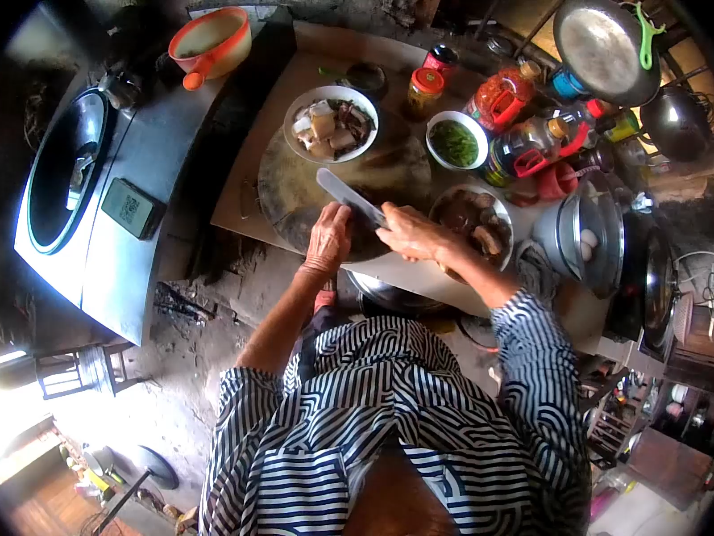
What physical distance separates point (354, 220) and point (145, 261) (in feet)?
1.330

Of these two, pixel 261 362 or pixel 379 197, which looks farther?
pixel 379 197

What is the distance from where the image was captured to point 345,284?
122.4 centimetres

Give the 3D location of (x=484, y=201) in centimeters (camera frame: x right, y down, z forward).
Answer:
(26.9, -14.2, 52.2)

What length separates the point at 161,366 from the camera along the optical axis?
3.881 ft

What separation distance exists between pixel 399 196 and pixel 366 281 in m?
0.440

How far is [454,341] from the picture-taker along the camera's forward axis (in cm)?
125.0

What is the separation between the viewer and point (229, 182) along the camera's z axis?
526 mm

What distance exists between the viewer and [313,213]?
48.7 cm

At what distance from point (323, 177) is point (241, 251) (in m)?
0.835

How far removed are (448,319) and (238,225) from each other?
84.6cm

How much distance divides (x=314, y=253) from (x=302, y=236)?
0.073 m

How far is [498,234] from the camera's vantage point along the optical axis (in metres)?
0.519

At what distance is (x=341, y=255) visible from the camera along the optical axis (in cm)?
43.1

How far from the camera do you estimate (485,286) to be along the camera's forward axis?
30.7cm

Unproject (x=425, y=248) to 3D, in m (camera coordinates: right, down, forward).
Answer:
(0.086, -0.025, 0.336)

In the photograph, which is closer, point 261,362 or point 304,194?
point 261,362

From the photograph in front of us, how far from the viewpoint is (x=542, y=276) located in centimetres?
50.9

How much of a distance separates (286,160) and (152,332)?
1.363m

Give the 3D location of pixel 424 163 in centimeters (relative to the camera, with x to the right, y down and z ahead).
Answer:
(13.1, -20.3, 49.5)
